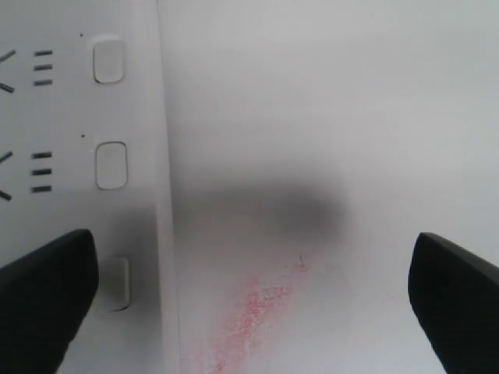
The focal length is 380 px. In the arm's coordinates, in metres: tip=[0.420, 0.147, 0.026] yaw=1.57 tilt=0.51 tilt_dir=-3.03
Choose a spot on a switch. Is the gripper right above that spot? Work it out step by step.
Switch: at (118, 284)
Going straight down, the gripper lands at: (256, 266)
Offset right in the picture ≈ -0.046 m
Offset up in the picture ≈ -0.004 m
Picture right, in the arm's axes = (cos(yaw), sin(yaw)) = (cos(1.57), sin(1.57)) = (0.001, 1.000)
Picture up, in the arm's axes = (-sin(yaw), cos(yaw)) = (-1.000, 0.001)
Move = offset right · picture right + offset up · picture up = -0.046 · (0.001, 1.000) + (-0.004) · (-1.000, 0.001) = (0.004, -0.046) m
Goal = tip + move = (0.420, 0.147) + (0.004, -0.046) = (0.424, 0.101) m
Length of the move = √(0.004² + (-0.046)²) = 0.046 m
Lined up (within 0.02 m)? 0.046 ≥ 0.02, so no
